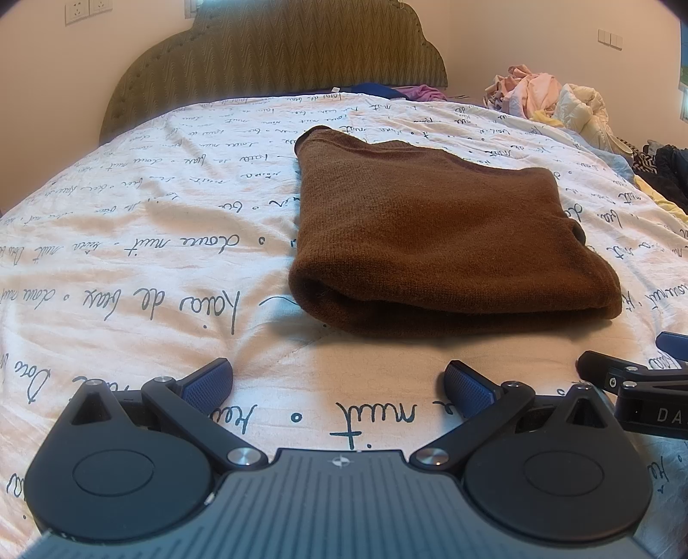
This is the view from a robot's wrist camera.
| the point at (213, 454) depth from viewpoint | 6.0 cm |
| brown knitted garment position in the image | (434, 241) |
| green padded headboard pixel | (275, 56) |
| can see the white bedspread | Yes |
